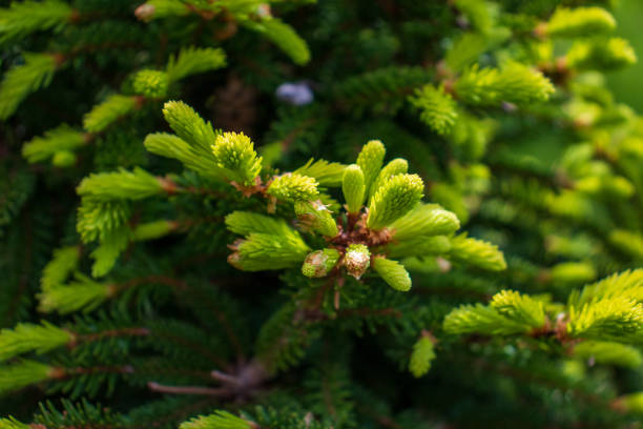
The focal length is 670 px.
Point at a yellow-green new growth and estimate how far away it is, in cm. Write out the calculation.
Pixel: (502, 85)
Endpoints: (454, 86), (553, 85)
Apparent size = √((553 − 454)² + (86 − 85)²) = 99 px
Physical size ≈ 3.6 cm
Depth = focal length × physical size ÷ apparent size = 670 × 3.6 ÷ 99 = 24.4 cm
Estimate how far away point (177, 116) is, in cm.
20.1
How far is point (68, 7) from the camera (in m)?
0.258
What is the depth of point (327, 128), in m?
0.293
